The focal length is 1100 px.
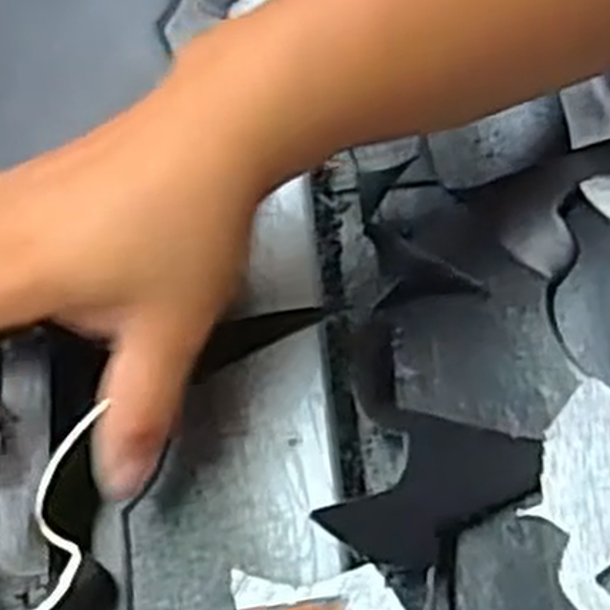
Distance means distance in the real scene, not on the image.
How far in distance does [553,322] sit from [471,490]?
0.079 m

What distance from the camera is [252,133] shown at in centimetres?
35.6

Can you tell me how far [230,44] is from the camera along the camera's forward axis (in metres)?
0.368

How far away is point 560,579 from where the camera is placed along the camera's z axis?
393 mm

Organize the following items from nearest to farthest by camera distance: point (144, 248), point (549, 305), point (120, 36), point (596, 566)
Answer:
1. point (144, 248)
2. point (596, 566)
3. point (549, 305)
4. point (120, 36)

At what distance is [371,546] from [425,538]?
0.069ft

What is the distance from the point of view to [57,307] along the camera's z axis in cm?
35.5

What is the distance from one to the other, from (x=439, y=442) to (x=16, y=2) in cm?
28.0

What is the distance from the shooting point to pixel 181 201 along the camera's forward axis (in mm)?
353

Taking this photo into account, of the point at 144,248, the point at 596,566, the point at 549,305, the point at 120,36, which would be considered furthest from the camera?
the point at 120,36

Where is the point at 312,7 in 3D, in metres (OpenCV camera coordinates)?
(0.003, -0.096, 0.362)

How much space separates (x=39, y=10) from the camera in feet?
1.678

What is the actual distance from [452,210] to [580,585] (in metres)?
0.168

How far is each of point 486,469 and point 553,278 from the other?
87 millimetres

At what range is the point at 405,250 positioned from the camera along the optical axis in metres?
0.454

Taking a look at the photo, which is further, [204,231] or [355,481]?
[355,481]

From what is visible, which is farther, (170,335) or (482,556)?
(482,556)

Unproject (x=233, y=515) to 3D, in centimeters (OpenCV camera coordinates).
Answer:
(-2.5, 7.5, 39.3)

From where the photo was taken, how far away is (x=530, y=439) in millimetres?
418

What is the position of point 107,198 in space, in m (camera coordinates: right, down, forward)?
(-0.061, -0.033, 0.353)

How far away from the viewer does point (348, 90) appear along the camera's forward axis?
36.6 centimetres

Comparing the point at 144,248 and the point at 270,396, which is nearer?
the point at 144,248
